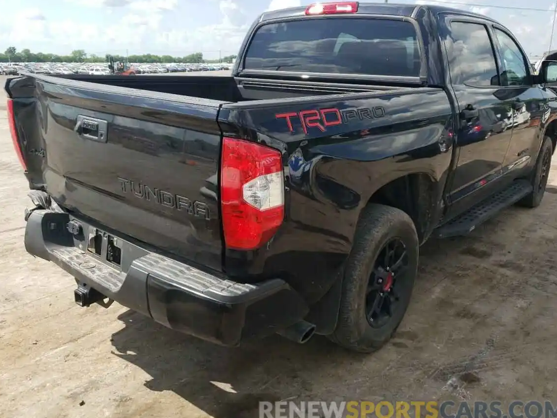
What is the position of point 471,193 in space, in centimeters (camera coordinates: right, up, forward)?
(151, 12, 404)

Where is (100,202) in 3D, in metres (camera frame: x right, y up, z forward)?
(-0.93, 0.03, 2.68)

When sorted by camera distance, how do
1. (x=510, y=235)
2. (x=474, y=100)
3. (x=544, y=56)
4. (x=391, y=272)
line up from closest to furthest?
(x=391, y=272), (x=474, y=100), (x=510, y=235), (x=544, y=56)

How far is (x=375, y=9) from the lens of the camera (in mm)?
3774

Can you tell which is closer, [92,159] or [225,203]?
[225,203]

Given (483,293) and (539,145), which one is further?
(539,145)

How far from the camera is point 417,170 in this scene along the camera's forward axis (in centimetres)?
302

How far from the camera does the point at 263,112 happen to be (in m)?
2.06

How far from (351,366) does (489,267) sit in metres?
2.00

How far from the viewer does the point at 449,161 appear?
3.40 meters

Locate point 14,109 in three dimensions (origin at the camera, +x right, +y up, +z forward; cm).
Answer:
(-159, 60, 305)

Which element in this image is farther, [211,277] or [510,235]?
[510,235]

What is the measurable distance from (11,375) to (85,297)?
649 millimetres

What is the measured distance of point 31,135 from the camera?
10.3 feet

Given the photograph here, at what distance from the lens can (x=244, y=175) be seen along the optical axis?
2018 millimetres

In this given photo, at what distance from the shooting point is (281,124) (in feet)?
6.96

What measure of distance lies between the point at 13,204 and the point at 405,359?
452 cm

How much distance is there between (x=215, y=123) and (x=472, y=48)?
2.74m

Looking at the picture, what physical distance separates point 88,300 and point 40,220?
0.56 meters

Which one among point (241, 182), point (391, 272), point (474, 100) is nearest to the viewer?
point (241, 182)

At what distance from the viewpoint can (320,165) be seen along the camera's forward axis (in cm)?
228

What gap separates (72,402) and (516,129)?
158 inches

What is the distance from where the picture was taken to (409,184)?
10.5ft
